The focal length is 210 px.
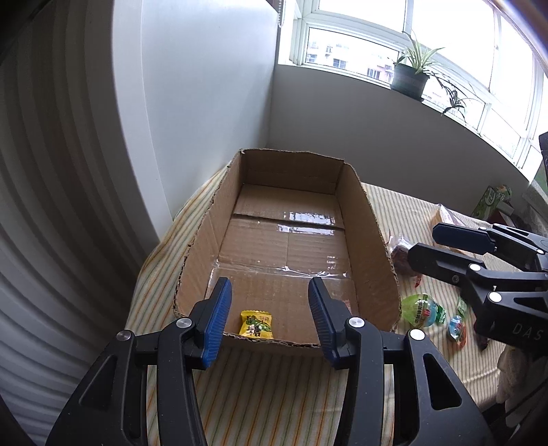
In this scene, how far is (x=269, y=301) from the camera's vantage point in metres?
0.190

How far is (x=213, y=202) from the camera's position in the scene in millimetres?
203

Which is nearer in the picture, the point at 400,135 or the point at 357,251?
the point at 357,251

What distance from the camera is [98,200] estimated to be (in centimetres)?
19.2

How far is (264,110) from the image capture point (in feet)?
1.950

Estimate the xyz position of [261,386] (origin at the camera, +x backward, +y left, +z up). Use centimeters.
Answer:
(-13.6, 0.7, -12.9)

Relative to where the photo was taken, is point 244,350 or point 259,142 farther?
point 259,142

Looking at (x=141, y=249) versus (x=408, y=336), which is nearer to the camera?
(x=408, y=336)

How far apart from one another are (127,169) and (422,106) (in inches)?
33.74

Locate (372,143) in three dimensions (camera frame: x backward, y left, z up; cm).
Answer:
(-67.3, -37.9, 31.4)

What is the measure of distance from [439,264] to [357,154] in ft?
2.409

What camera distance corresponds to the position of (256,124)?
543 millimetres

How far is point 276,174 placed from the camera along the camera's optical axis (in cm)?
31.5

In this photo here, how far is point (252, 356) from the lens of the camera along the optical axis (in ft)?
0.507

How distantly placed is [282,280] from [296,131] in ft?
2.146

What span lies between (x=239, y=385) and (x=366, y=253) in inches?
6.87

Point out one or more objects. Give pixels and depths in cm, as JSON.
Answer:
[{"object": "box", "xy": [373, 241], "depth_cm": 19.4}, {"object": "yellow candy", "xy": [256, 324], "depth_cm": 16.6}]

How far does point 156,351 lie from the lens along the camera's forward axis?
0.200ft
